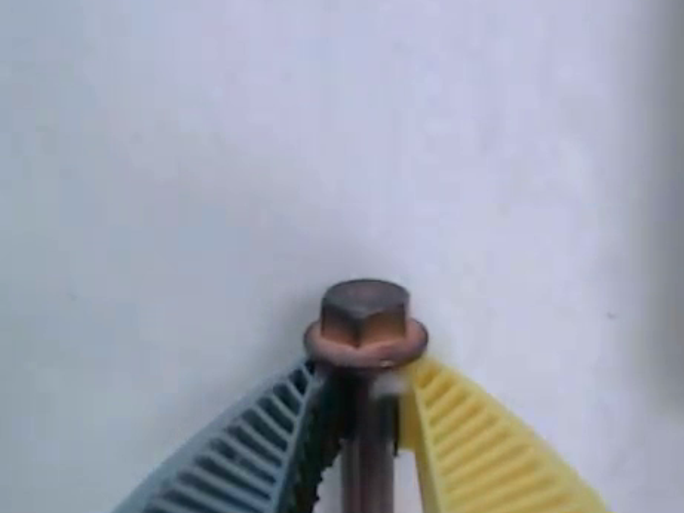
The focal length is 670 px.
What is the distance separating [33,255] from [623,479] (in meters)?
0.142

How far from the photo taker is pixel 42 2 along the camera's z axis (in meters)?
0.153

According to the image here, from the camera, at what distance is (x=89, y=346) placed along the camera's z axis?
0.525 feet

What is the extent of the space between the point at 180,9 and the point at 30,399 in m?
0.095

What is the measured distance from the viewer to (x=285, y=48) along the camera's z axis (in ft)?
0.479

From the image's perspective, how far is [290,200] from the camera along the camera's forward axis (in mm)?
150

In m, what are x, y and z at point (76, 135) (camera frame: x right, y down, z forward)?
(-0.059, -0.027, 0.155)

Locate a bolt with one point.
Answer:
(365, 328)

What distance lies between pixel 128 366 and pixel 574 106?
11.5 centimetres

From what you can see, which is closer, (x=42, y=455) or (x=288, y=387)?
(x=288, y=387)

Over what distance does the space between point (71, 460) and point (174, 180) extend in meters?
0.069

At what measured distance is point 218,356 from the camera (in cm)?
15.6

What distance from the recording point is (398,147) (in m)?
0.144

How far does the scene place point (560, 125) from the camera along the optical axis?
0.454ft

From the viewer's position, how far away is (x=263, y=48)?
0.147 m

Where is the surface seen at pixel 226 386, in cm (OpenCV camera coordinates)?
(-2.6, 3.0, 15.6)
